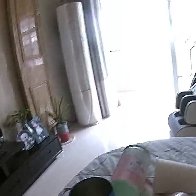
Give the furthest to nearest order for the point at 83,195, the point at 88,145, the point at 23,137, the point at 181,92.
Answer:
the point at 88,145, the point at 181,92, the point at 23,137, the point at 83,195

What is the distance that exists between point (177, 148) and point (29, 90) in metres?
1.95

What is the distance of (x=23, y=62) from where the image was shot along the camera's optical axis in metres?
2.11

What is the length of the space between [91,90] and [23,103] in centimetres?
92.3

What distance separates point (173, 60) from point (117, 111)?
110.8cm

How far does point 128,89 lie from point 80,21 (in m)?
1.43

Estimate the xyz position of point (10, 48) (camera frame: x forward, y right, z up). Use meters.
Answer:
(2.047, -0.952, 0.563)

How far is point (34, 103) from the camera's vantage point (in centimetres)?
224.5

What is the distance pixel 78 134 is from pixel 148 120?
0.90 m

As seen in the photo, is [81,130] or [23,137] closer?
[23,137]

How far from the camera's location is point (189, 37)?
2.54 m

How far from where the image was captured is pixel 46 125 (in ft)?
7.76

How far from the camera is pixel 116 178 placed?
0.34 meters

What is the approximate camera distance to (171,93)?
294.0 cm

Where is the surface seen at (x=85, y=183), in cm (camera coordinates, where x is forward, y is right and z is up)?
(28.1, -2.2, -12.1)

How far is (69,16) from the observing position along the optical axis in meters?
2.48

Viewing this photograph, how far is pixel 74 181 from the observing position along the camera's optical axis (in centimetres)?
45.6

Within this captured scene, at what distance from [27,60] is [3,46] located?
32.8 cm

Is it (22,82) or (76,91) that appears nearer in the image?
(22,82)

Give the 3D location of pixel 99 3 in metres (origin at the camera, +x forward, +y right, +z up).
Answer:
(2.804, -0.048, 1.383)

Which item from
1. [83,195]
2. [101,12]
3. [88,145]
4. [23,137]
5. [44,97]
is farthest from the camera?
[101,12]

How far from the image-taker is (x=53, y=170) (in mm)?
1850

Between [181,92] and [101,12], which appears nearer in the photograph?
[181,92]
